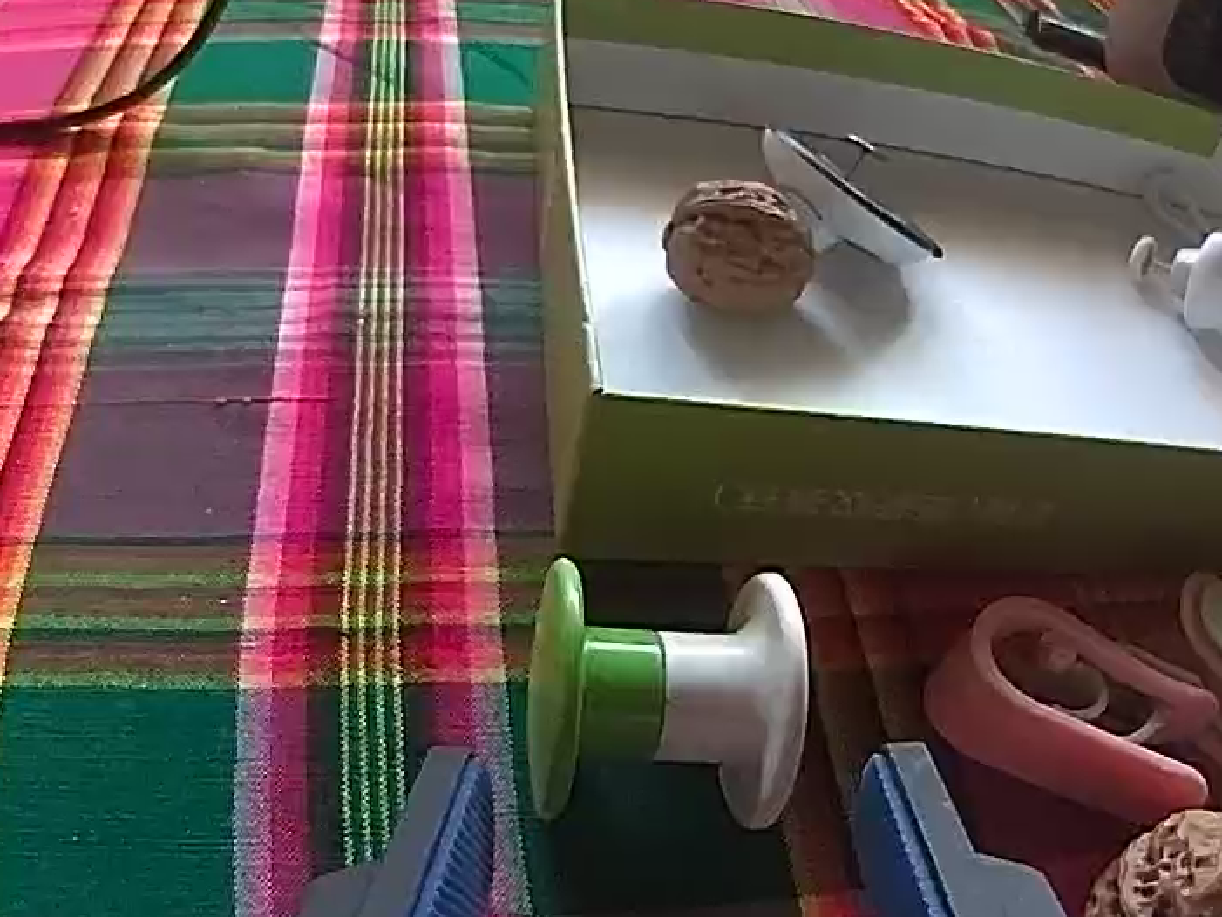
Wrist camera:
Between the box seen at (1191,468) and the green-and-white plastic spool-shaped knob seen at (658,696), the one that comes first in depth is the green-and-white plastic spool-shaped knob.
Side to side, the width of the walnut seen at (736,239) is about 2.9 centimeters.
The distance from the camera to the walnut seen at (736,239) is 19.8 centimeters.
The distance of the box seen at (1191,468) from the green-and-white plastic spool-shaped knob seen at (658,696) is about 10.1 centimeters.
